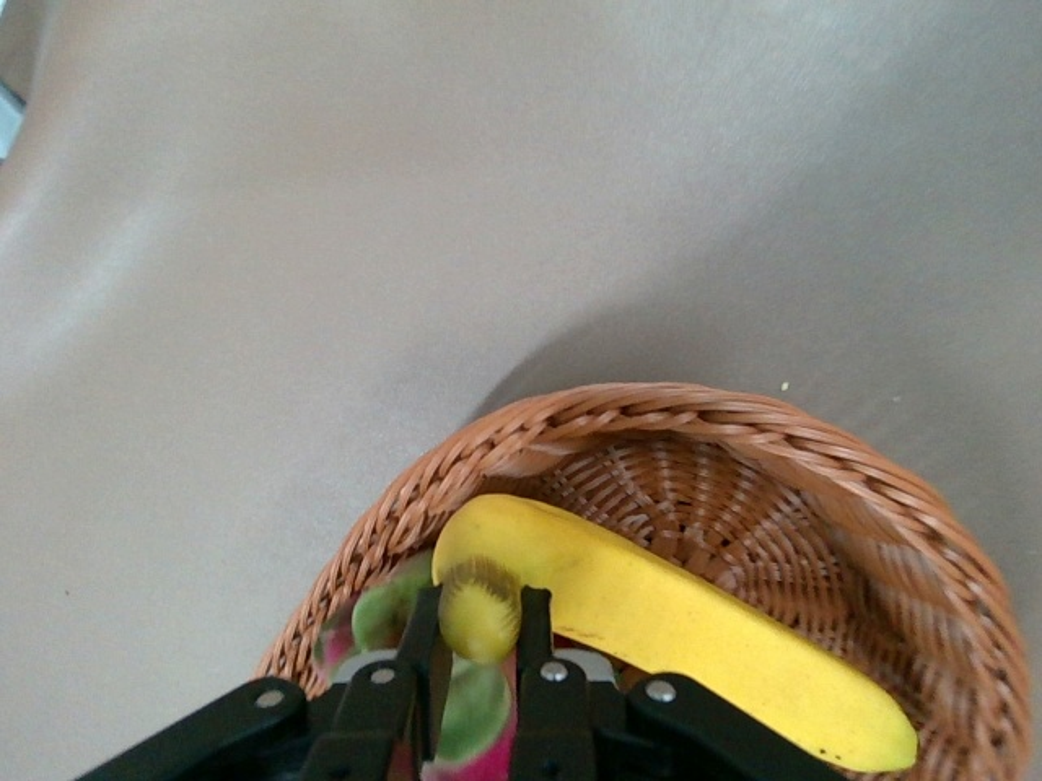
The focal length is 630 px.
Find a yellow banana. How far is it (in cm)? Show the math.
Location: (639, 609)
Edge pixels: (433, 559), (885, 691)
Span in pixels = sqrt((885 - 433)^2 + (691 - 559)^2) = 471 px
Real span: about 12.6 cm
Depth = focal length * real span / span in pixels = 630 * 12.6 / 471 = 16.9 cm
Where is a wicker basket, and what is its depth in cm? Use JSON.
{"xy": [743, 488], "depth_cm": 25.4}
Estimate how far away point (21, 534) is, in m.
0.354
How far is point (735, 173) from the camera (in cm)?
24.1
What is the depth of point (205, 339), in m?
0.301
